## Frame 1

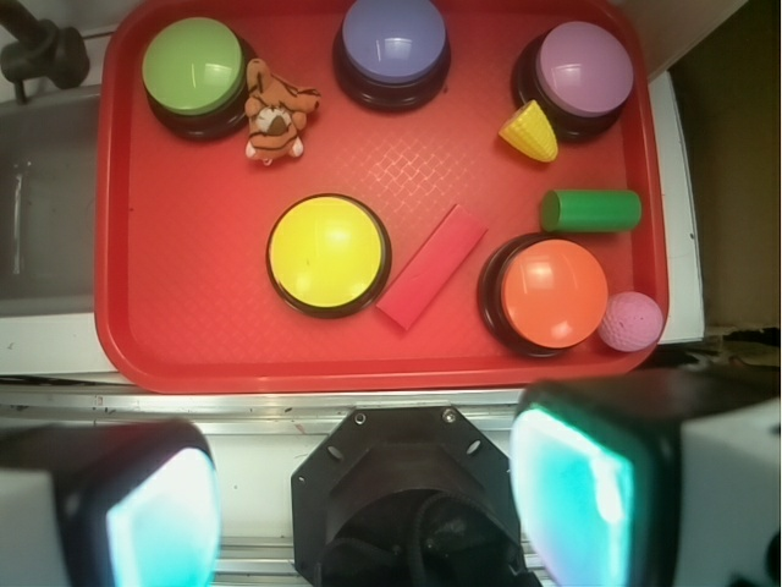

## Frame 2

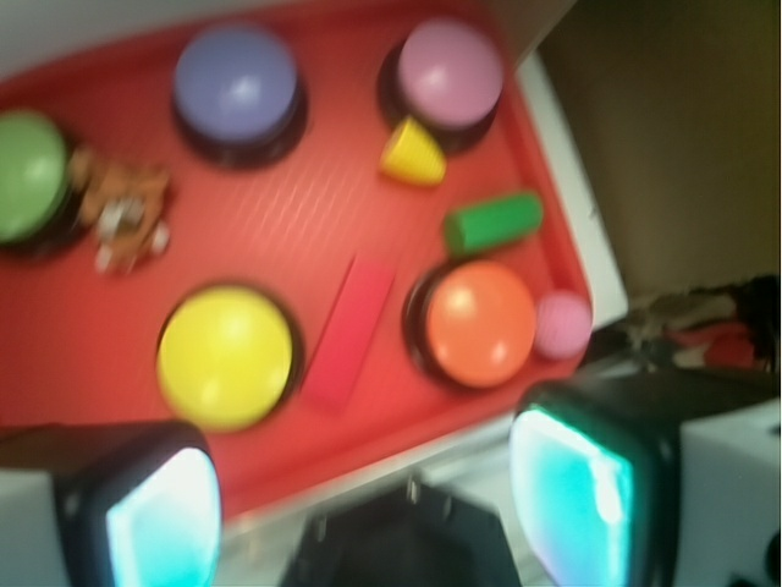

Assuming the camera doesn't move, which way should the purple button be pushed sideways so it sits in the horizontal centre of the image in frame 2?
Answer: Right
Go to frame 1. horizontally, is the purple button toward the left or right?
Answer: Right
